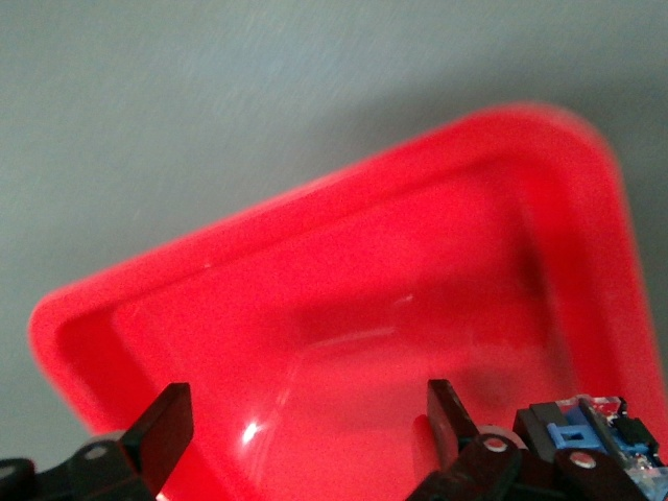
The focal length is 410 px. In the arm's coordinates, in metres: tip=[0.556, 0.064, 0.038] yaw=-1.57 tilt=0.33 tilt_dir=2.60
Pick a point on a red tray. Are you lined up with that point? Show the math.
Red tray: at (364, 271)
Where the gripper would land: (331, 347)
Gap right in the picture ≈ 0.017 m
Gap up in the picture ≈ 0.043 m
Picture right, in the arm's axes = (cos(yaw), sin(yaw)) = (cos(-1.57), sin(-1.57)) = (0.001, -1.000)
Picture up, in the arm's axes = (-sin(yaw), cos(yaw)) = (1.000, 0.001)
Move = gap right × picture right + gap up × picture up = 0.017 × (0.001, -1.000) + 0.043 × (1.000, 0.001) = (0.043, -0.017) m
Goal = tip + move = (0.556, 0.064) + (0.043, -0.017) = (0.599, 0.047) m
Distance to move = √(0.043² + (-0.017)²) = 0.046 m
Lined up (within 0.02 m)? 0.046 ≥ 0.02, so no
